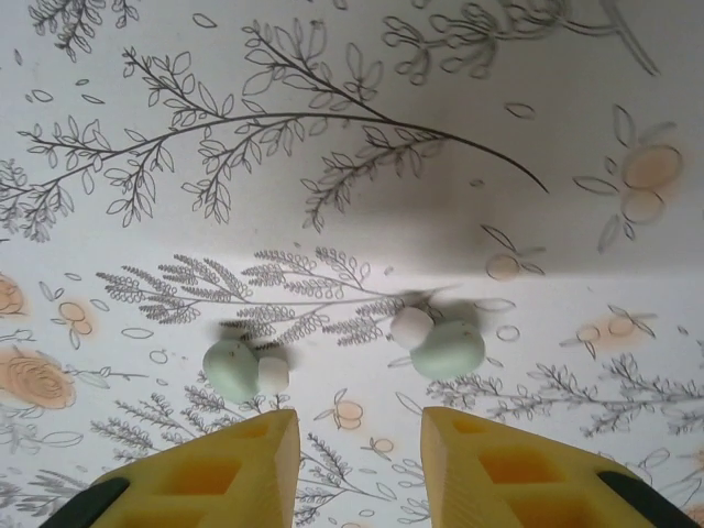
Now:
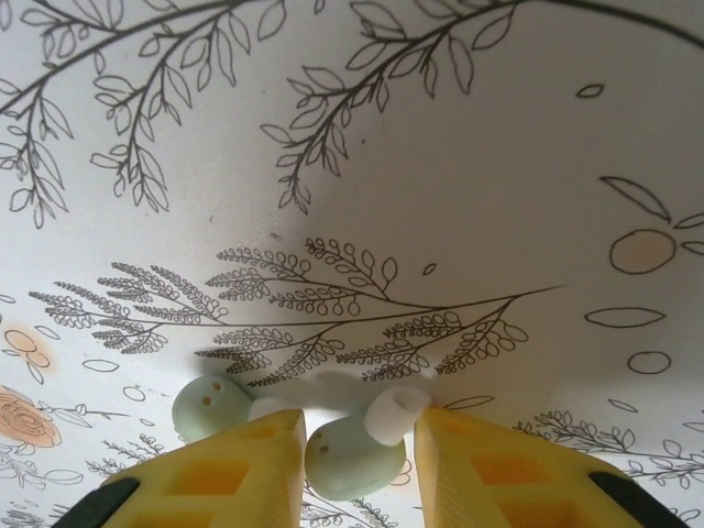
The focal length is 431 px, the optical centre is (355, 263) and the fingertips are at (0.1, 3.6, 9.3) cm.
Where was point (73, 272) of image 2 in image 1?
[140, 259]
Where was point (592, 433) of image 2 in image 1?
[478, 382]
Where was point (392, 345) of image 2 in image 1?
[360, 320]
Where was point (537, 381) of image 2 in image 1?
[447, 345]
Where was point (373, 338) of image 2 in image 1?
[349, 314]
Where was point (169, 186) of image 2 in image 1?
[233, 208]
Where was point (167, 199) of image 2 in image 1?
[229, 216]
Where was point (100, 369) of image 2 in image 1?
[136, 336]
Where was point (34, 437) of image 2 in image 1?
[48, 399]
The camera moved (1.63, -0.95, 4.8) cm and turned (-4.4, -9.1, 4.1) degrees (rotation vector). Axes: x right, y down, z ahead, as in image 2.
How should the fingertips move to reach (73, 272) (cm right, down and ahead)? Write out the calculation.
In image 1: (140, 259)
Lens distortion: small
With the camera's turn undone = (140, 259) rotated by (4.4, 9.1, -4.1) degrees = (219, 239)
Shift in x = 219 - 73 = 146 px
Pixels from centre = 219 - 355 = -136 px
Depth = (focal length * move right - pixels from centre * move ahead) / shift = (431 * 1.63 - (-136) * 4.8) / 146 = (702.53 - (-652.8)) / 146 = 1355.33 / 146 = 9.3 cm
Right of the camera = (x - centre x) * depth / focal length = (73 - 355) * 9.3 / 431 = -6.1 cm
Down from the camera = (y - centre y) * depth / focal length = (272 - 263) * 9.3 / 431 = 0.2 cm
Offset = (right, down, depth) - fingertips = (-6.1, 0.2, 9.3) - (0.1, 3.6, 9.3) = (-6.2, -3.4, 0.0) cm
Would closing now pinch that exact spot? no
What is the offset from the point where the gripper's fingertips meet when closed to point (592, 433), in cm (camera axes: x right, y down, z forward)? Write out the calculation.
In image 1: (478, 382)
Lens distortion: small
With the camera's turn undone = (478, 382) rotated by (4.4, 9.1, -4.1) degrees = (561, 341)
Shift in y = 341 - 433 = -92 px
Pixels from centre = 341 - 263 = 78 px
Depth = (focal length * move down - pixels from centre * move ahead) / shift = (431 * (-0.95) - 78 * 4.8) / (-92) = (-409.45 - 374.4) / (-92) = -783.85 / (-92) = 8.5 cm
Right of the camera = (x - centre x) * depth / focal length = (592 - 355) * 8.5 / 431 = 4.7 cm
Down from the camera = (y - centre y) * depth / focal length = (433 - 263) * 8.5 / 431 = 3.4 cm
Offset = (right, down, depth) - fingertips = (4.7, 3.4, 8.5) - (0.1, 3.6, 9.3) = (4.6, -0.2, -0.8) cm
Would closing now pinch that exact spot? maybe
